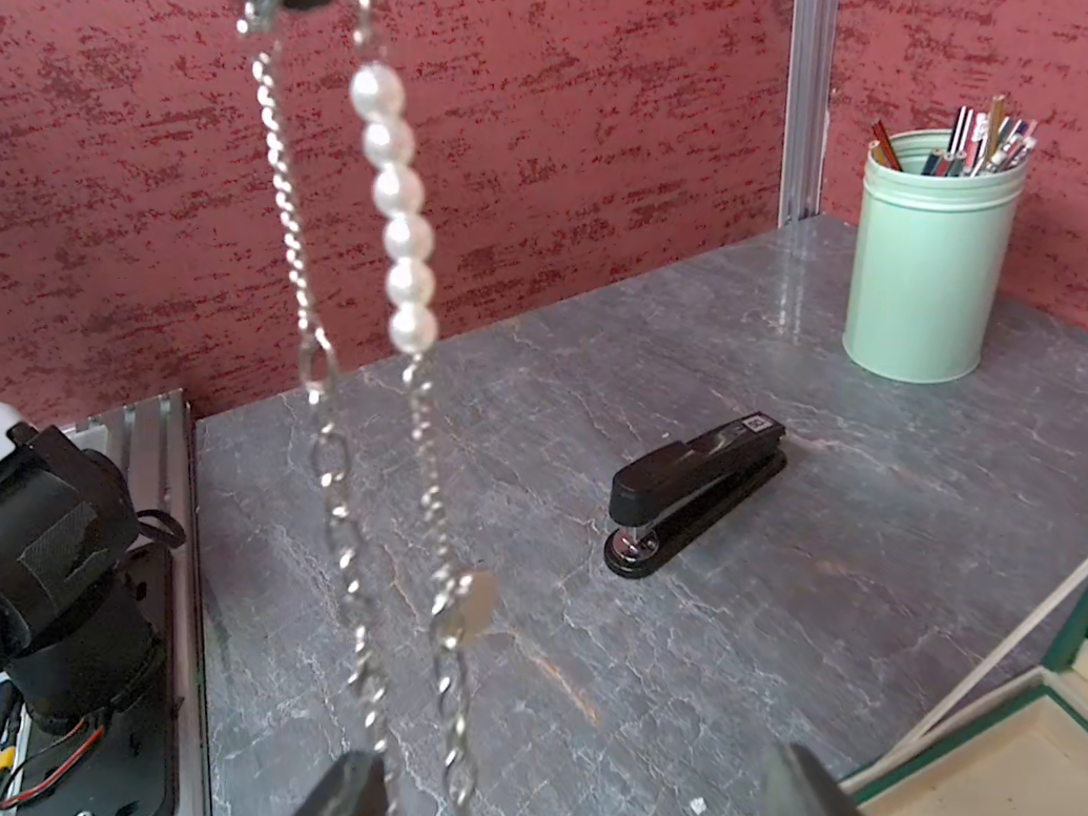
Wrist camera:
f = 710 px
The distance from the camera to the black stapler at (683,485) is 17.0 in.
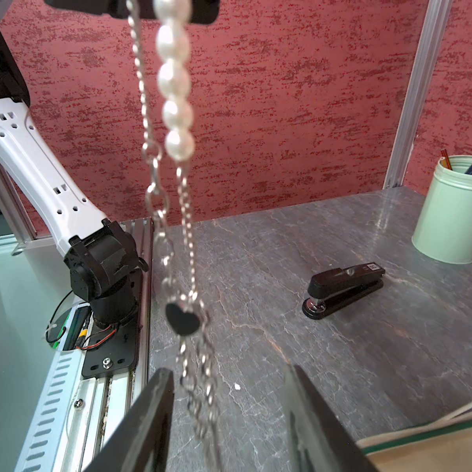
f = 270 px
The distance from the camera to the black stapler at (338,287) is 15.5 in.
